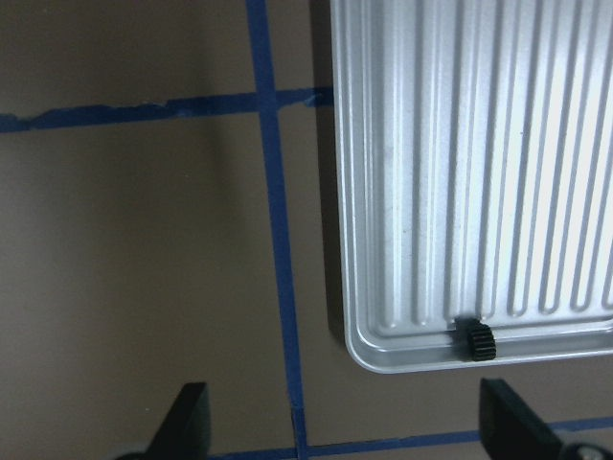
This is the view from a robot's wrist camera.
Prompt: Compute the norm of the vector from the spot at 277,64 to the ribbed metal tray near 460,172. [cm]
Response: That's roughly 11.2 centimeters.

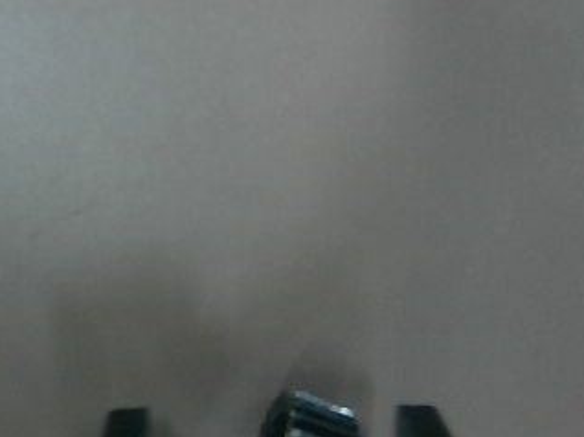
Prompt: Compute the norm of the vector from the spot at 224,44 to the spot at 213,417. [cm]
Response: That's roughly 7.0 centimeters.

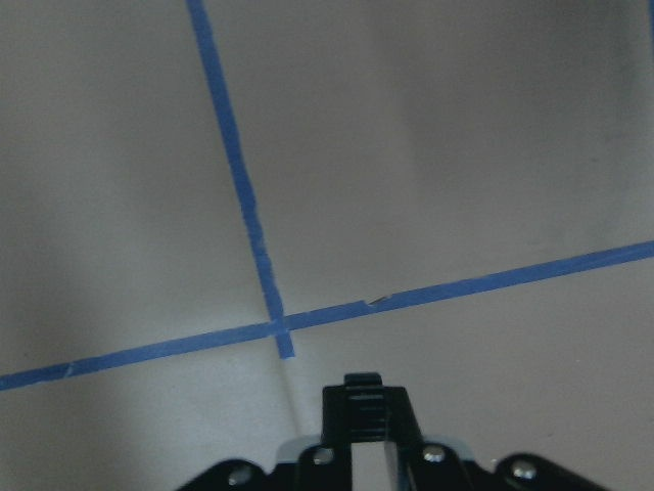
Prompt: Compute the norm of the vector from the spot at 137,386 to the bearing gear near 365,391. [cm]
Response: That's roughly 21.3 centimeters.

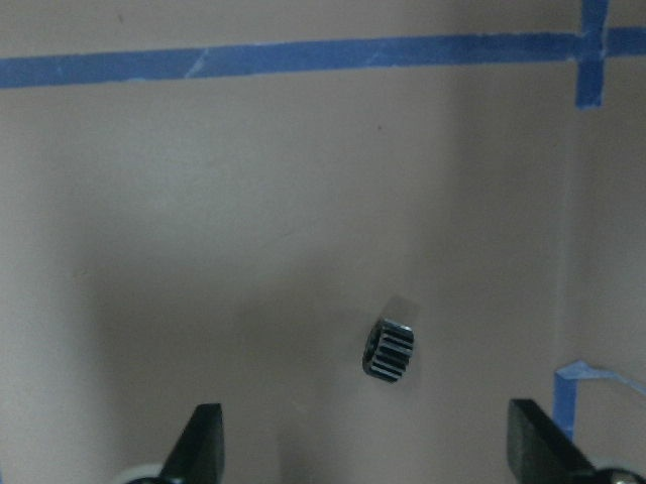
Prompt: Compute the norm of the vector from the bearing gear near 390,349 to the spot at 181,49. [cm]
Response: That's roughly 13.3 centimeters.

